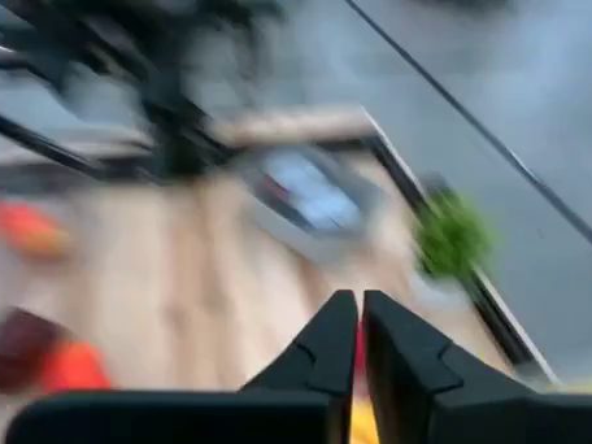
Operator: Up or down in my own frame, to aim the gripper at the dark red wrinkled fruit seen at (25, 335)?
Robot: down
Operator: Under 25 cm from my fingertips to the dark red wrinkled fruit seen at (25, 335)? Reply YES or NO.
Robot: NO
